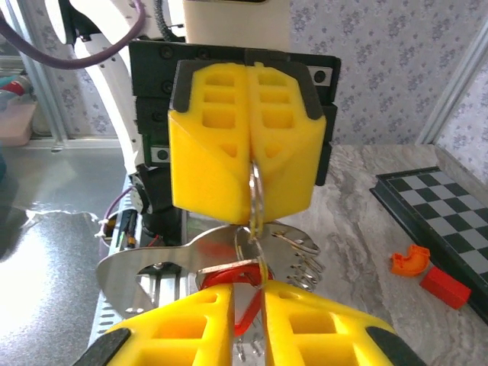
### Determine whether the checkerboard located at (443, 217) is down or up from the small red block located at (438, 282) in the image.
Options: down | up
up

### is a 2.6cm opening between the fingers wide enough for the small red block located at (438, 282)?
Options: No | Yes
No

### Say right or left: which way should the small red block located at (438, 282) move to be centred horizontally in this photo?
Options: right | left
left

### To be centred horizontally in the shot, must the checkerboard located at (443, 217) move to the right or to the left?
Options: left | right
left

